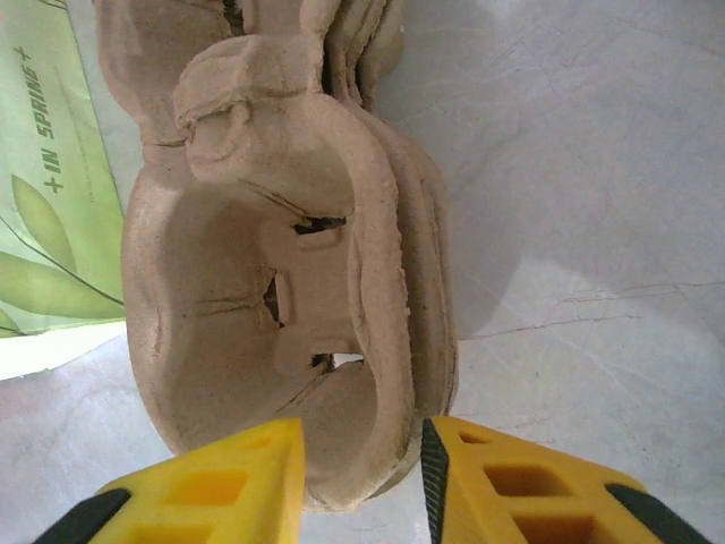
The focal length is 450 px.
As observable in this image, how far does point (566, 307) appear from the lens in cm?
13.7

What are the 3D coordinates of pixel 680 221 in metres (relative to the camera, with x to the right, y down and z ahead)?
(0.090, -0.014, 0.123)

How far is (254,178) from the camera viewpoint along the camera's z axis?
12.4cm

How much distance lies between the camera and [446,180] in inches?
6.08

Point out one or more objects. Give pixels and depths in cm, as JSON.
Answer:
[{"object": "cup carrier", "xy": [249, 261], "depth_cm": 16.2}]

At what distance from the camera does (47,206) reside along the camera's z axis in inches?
8.04

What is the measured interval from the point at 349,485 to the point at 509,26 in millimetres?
144

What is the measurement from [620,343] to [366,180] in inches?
3.65

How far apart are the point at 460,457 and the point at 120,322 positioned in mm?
202

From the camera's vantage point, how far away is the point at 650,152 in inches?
4.93

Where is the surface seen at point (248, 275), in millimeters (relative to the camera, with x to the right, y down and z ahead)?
(-39, 1, 162)

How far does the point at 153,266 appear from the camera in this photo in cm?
14.1

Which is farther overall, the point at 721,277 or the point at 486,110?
the point at 486,110

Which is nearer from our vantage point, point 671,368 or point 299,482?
point 299,482

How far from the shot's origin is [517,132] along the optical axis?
0.143 meters

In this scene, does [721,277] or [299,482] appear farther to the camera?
[721,277]

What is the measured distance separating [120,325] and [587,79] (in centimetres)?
22.9

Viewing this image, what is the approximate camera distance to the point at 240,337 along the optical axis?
0.159m
